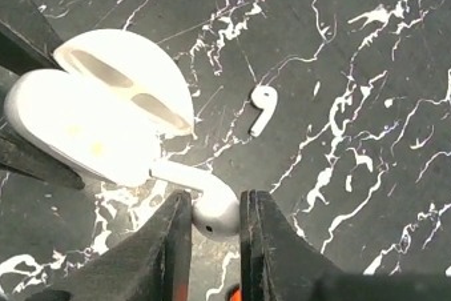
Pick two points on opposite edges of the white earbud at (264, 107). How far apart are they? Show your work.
Real size: about 2.8 cm
Endpoints: (264, 85), (264, 128)
Apparent size = 128 - 85 = 43 px
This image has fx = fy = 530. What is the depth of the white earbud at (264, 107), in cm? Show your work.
Depth = focal length * real size / apparent size = 530 * 2.8 / 43 = 34.5 cm
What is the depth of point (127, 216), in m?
0.307
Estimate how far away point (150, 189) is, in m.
0.314
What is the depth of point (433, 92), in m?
0.397
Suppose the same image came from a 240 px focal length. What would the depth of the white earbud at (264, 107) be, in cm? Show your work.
Depth = focal length * real size / apparent size = 240 * 2.8 / 43 = 15.6 cm
